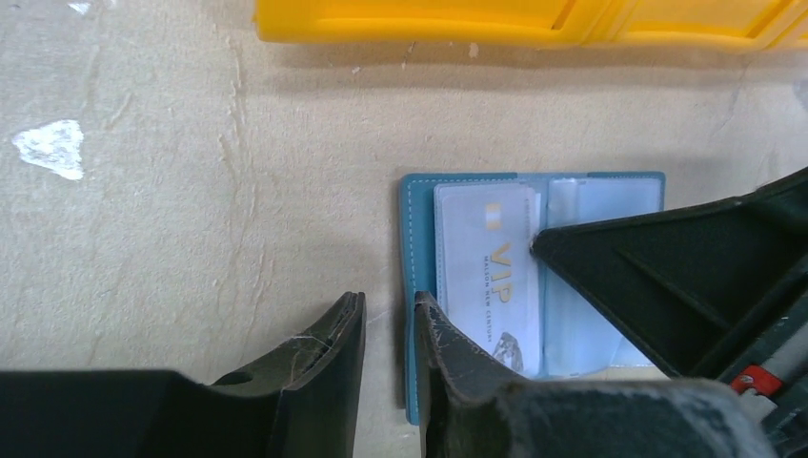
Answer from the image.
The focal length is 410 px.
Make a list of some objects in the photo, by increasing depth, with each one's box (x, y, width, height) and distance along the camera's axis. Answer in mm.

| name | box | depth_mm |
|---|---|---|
| white VIP card | [435, 182, 106, 195] | 177 |
| blue card holder | [399, 172, 266, 253] | 192 |

